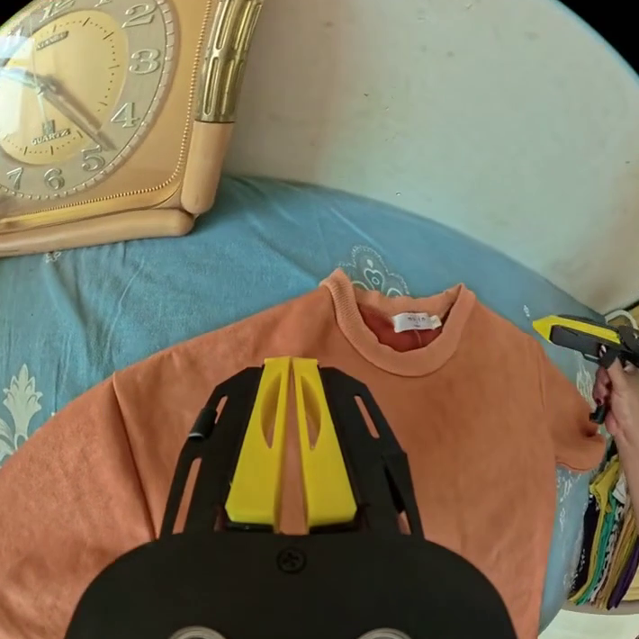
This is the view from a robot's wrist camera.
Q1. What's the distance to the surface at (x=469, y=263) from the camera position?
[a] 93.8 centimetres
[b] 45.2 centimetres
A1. b

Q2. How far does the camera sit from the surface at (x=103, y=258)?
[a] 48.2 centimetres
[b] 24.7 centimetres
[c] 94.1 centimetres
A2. b

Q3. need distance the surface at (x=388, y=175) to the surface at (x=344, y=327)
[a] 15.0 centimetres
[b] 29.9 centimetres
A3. b

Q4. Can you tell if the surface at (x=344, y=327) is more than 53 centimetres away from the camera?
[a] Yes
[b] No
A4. b

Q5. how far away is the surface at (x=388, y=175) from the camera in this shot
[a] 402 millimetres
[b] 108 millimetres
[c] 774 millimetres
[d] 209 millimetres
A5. a

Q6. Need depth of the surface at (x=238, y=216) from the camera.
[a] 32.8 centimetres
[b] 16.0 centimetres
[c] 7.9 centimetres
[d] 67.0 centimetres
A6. a

